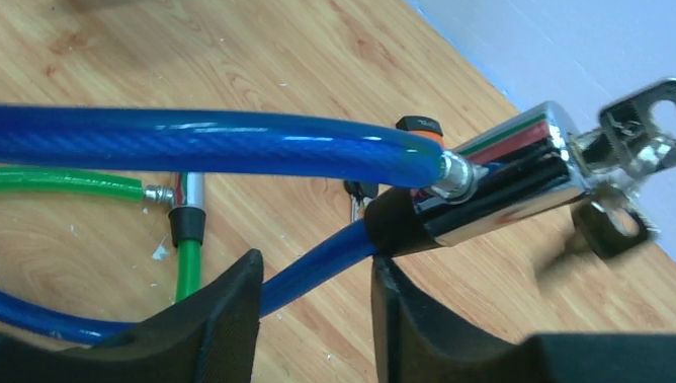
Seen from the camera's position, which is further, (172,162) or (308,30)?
(308,30)

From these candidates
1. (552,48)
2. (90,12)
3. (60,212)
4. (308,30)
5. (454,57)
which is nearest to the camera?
(60,212)

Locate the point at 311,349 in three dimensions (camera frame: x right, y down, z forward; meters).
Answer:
(-0.016, 0.097, 0.265)

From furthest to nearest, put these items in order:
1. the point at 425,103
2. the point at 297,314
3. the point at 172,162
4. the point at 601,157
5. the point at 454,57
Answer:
the point at 454,57
the point at 425,103
the point at 297,314
the point at 601,157
the point at 172,162

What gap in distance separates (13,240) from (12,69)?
4.71 inches

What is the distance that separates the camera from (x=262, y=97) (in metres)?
0.363

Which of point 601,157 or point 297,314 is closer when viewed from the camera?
point 601,157

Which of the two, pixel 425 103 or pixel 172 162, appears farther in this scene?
pixel 425 103

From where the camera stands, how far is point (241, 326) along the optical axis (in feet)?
0.354

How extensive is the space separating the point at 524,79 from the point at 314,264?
518 millimetres

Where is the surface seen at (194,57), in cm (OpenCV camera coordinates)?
(-11.5, -10.8, 35.2)

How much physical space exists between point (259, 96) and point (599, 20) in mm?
396

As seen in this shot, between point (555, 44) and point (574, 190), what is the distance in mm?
501

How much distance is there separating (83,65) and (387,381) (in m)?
0.302

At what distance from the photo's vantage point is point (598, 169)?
0.102 meters

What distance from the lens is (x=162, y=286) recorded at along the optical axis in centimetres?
24.3

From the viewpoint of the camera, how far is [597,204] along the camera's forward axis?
106 millimetres

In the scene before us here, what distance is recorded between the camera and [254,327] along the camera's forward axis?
127 mm

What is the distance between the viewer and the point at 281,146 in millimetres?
83

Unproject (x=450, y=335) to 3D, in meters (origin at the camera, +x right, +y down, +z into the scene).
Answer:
(0.020, 0.026, 0.077)

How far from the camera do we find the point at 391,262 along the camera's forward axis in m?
0.129

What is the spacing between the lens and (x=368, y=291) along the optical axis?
309 millimetres

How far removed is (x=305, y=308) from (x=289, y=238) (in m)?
0.050
